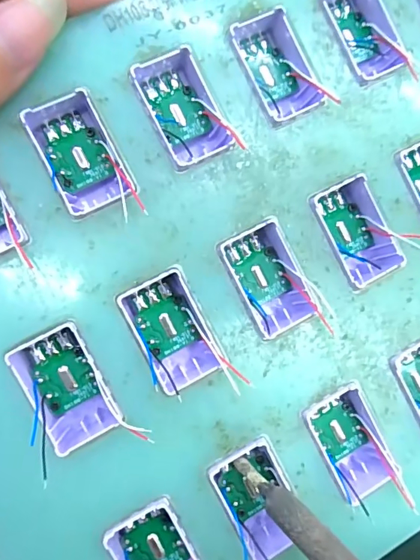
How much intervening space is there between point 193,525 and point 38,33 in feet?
0.447

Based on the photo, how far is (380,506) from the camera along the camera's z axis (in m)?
0.135

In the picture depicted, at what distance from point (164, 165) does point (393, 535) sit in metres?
0.131

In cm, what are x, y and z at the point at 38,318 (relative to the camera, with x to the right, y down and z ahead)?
(-4.6, 1.0, 11.6)

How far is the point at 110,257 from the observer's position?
11.9cm

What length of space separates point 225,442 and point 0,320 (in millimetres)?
70

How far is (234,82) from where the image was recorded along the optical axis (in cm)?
12.8

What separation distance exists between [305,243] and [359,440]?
65 millimetres

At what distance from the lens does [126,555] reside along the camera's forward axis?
0.403 ft

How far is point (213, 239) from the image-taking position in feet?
0.409

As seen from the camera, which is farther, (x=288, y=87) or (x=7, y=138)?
(x=288, y=87)

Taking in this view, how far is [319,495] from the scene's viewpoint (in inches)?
5.02

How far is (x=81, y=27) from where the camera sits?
11.9 centimetres

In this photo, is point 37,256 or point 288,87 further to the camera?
point 288,87

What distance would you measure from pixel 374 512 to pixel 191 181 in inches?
4.56

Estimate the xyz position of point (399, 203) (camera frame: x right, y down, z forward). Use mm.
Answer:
(59, -24, 135)

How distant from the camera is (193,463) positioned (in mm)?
122

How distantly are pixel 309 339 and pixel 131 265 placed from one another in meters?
0.057

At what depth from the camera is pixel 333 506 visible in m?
0.128

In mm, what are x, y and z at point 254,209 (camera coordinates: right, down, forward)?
(13, -21, 127)
